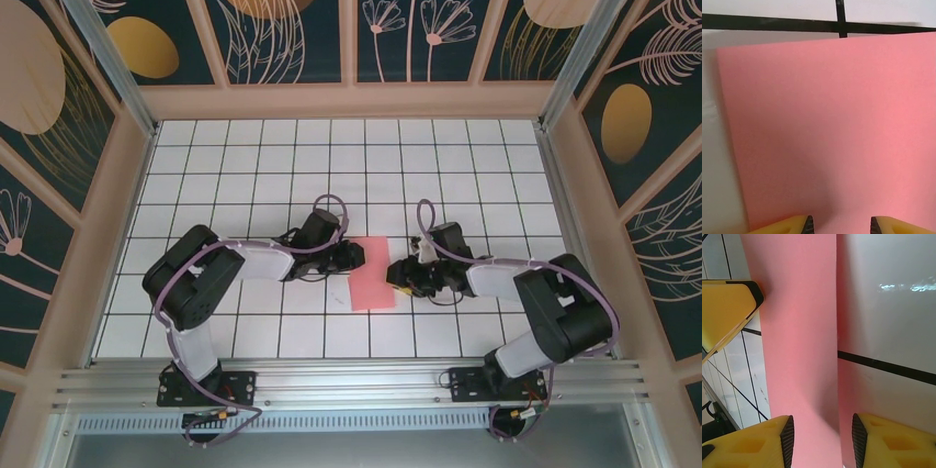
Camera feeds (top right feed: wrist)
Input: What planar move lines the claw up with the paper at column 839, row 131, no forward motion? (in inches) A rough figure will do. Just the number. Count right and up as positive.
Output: [0, 1]
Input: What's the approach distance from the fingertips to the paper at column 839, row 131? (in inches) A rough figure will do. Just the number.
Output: 1
